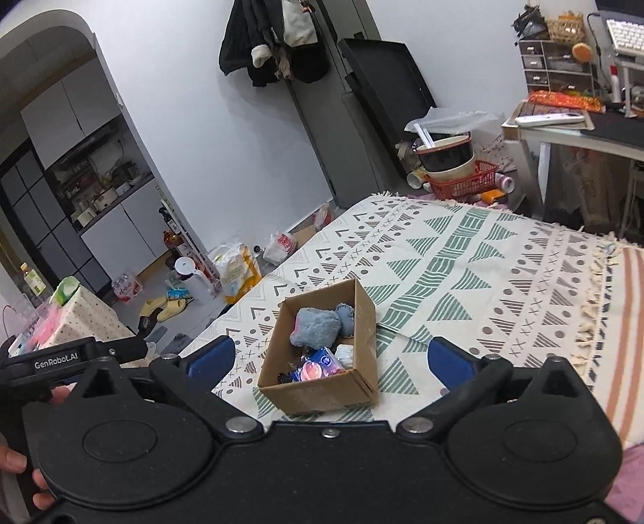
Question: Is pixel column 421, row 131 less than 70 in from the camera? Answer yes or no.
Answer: Yes

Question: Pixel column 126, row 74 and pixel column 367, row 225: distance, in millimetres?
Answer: Taking depth into account, pixel column 126, row 74 and pixel column 367, row 225 are 1383 mm apart.

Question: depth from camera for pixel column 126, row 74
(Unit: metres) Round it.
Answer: Pixel column 126, row 74 sits 0.99 m from the camera.

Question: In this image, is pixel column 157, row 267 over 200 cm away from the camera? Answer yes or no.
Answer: Yes

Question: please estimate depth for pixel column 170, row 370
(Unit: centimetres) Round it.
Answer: Pixel column 170, row 370 appears at a camera distance of 8 cm.

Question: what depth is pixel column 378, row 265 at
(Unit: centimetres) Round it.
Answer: The camera sees pixel column 378, row 265 at a depth of 68 cm.

